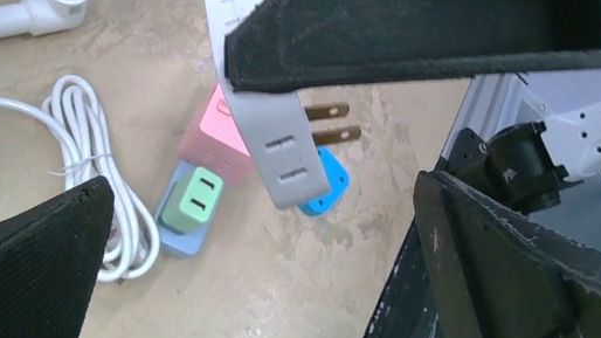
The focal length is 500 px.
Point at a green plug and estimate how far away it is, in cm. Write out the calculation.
Pixel: (195, 194)
Endpoints: (176, 232), (207, 170)
Size in the image = √((207 - 176)² + (232 - 170)²) = 69 px
Physical size ≈ 5.1 cm
Depth = focal length × physical size / size in the image = 500 × 5.1 / 69 = 37.0 cm
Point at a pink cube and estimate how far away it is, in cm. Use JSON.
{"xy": [212, 150], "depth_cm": 39.9}
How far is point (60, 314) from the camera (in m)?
0.11
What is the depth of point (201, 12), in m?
0.55
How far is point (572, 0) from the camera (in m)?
0.11
